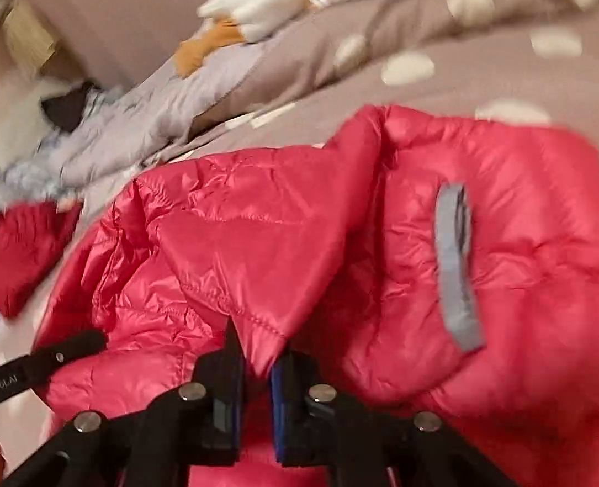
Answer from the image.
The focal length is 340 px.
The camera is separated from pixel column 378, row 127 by 19.3 cm.
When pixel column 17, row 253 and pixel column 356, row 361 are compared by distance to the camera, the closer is pixel column 356, row 361.
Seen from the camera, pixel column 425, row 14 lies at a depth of 35.7 cm.
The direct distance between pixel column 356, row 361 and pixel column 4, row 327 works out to 91.8 cm.
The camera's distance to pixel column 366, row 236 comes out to 15.7 cm.
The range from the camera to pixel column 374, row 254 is 15.5 cm.
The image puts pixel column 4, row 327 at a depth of 60.3 cm.
